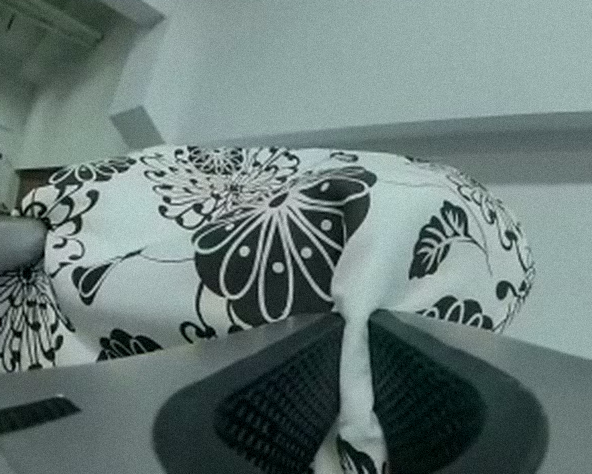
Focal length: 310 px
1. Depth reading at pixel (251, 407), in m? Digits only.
0.07
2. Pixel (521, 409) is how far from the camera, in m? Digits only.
0.05
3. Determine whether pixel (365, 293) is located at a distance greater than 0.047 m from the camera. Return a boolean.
true
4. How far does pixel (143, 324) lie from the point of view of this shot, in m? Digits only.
0.14
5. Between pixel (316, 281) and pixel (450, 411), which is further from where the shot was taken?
pixel (316, 281)
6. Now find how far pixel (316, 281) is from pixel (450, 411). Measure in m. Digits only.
0.06
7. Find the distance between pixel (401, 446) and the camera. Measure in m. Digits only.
0.09
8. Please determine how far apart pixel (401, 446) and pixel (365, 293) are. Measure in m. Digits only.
0.05
